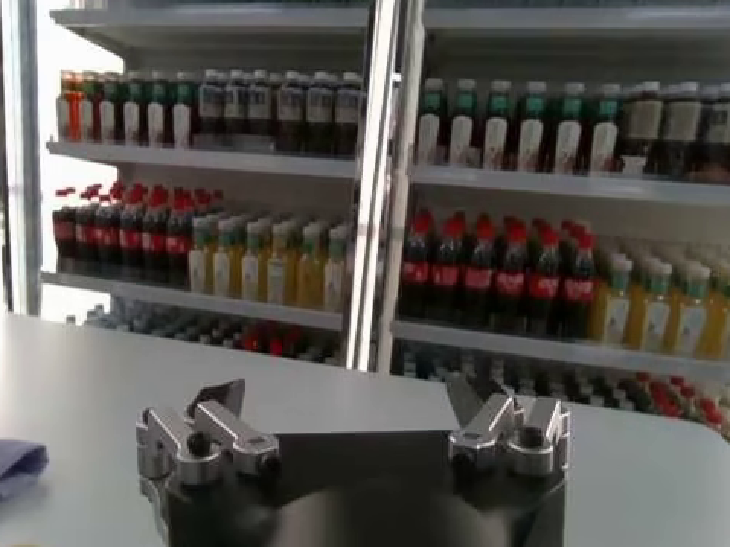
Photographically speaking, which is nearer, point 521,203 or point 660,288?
point 660,288

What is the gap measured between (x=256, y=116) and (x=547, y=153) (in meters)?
0.69

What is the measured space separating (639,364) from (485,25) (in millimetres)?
786

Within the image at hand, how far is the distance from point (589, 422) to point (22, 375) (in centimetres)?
65.5

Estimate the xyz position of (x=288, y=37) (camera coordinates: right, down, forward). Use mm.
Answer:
(-192, -590, 1237)

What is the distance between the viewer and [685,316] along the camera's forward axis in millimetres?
1049

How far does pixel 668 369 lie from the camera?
1.06 meters

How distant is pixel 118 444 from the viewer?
43.9 centimetres

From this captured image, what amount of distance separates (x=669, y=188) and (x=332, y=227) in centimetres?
73.3

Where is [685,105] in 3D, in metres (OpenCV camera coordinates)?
(0.643, -0.337, 1.038)

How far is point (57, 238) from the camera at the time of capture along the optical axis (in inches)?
52.56

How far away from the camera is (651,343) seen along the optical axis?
107.6 cm

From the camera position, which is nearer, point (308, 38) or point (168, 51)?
point (308, 38)

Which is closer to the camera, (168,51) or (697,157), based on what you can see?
(697,157)

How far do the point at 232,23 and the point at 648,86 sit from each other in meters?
0.92

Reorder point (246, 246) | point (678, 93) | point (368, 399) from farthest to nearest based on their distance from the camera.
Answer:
1. point (246, 246)
2. point (678, 93)
3. point (368, 399)

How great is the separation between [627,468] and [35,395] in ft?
1.99

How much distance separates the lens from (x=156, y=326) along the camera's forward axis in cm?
141.4

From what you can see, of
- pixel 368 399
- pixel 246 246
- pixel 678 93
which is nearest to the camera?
pixel 368 399

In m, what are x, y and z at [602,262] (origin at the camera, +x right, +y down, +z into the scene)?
(0.523, -0.023, 1.130)

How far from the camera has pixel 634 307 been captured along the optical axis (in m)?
1.08

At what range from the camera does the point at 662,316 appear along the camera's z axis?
106.3 cm

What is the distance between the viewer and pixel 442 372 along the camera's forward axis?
1282 mm
